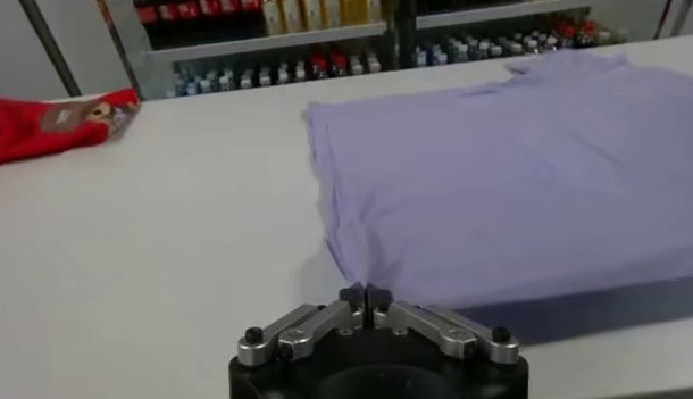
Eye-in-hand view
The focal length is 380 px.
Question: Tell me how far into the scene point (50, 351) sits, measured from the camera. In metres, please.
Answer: 0.277 metres

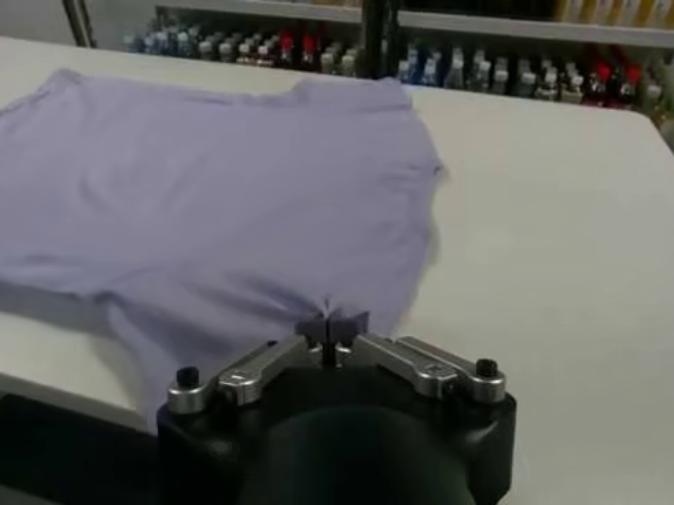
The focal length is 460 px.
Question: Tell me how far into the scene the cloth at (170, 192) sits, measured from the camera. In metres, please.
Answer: 0.454 metres

